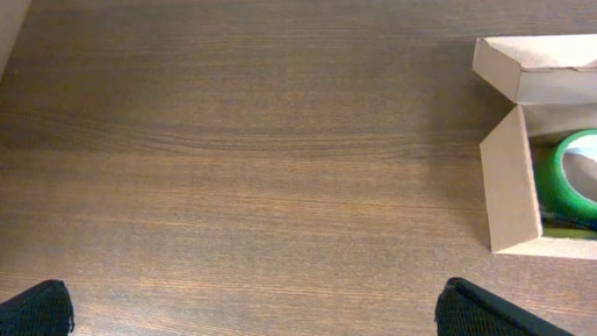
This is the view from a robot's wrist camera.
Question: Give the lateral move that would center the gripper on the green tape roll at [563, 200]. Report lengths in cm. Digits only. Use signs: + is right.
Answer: 31.5

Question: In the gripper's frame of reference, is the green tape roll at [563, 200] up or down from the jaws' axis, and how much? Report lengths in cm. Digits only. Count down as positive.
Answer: 13.1

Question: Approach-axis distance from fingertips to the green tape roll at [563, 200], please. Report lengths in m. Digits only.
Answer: 0.264

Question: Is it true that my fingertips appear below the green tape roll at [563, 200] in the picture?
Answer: yes

